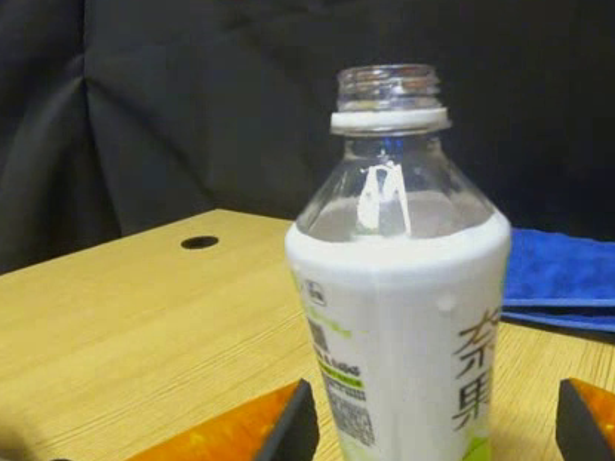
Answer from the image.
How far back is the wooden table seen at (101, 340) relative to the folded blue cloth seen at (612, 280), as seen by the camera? Depth difference is 0.110 m.
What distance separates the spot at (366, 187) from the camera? It's roughly 0.103 m from the lens.
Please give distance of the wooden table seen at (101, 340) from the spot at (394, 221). Estimated: 0.383 m.
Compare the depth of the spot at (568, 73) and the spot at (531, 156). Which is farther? The more distant is the spot at (531, 156).
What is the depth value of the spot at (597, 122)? It's 0.321 m away.
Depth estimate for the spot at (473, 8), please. It's 0.348 m away.
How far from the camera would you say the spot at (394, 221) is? About 0.097 m.
